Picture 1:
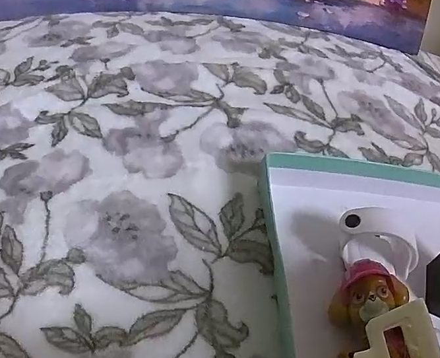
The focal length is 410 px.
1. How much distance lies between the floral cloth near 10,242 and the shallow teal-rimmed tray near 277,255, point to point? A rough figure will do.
17 centimeters
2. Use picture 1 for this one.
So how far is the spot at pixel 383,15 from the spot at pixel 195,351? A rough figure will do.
51 centimeters
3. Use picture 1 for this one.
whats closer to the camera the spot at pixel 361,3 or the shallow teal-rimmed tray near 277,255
the shallow teal-rimmed tray near 277,255
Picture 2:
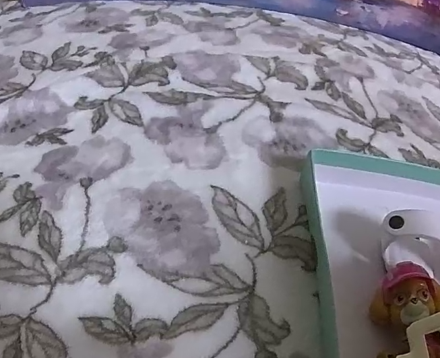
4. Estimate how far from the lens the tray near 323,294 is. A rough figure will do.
22 centimeters
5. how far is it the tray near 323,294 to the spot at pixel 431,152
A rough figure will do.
22 centimeters
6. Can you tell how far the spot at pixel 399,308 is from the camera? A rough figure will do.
21 centimeters
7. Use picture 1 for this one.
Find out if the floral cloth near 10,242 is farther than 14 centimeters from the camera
yes
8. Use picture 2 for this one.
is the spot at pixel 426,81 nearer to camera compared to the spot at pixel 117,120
no
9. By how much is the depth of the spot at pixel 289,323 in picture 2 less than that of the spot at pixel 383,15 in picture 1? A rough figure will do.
28 centimeters
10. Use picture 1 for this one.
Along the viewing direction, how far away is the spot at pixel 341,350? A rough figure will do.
22 centimeters
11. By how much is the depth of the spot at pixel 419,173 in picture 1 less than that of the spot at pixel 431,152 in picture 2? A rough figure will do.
5 centimeters
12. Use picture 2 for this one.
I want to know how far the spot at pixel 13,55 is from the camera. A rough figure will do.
38 centimeters
